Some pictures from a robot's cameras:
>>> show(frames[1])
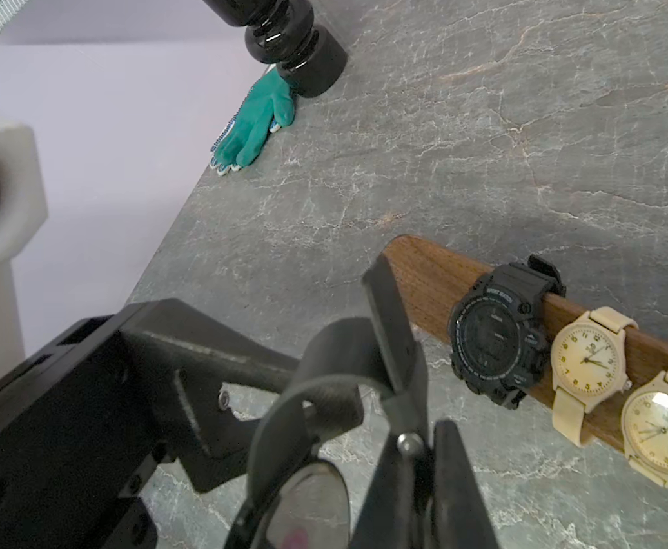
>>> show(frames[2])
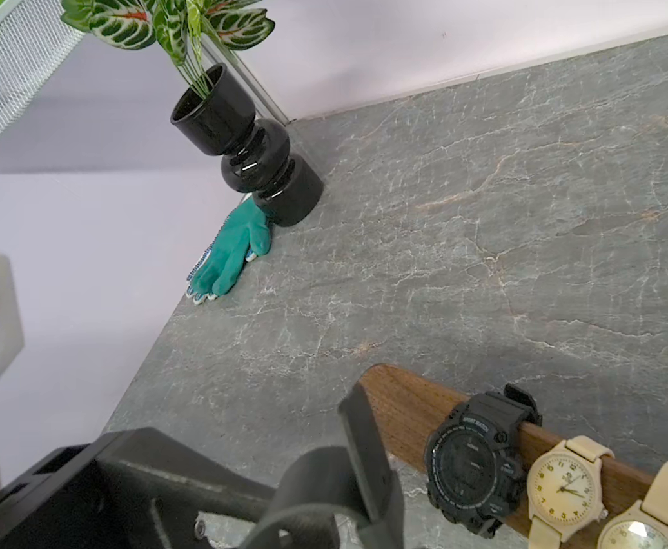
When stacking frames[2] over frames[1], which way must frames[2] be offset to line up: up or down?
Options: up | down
up
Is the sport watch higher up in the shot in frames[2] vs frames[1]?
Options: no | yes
no
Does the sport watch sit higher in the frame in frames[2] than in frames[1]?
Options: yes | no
no
